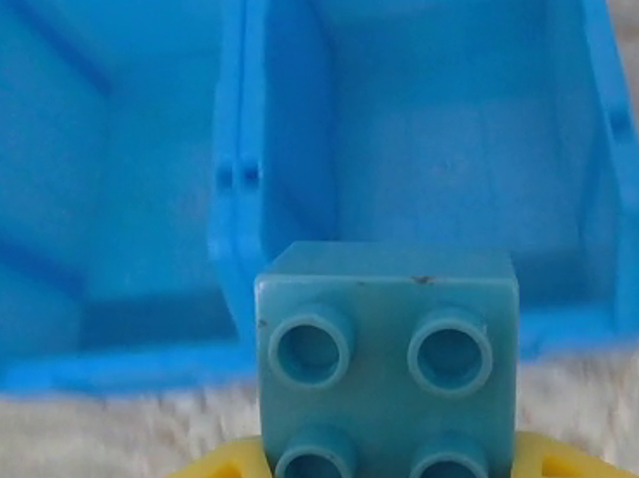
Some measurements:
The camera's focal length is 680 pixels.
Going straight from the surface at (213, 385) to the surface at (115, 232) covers 11.5 centimetres.
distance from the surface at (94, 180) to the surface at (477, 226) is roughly 23.3 centimetres
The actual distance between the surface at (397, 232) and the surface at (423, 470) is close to 28.8 centimetres.
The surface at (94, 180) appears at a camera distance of 42.5 centimetres.
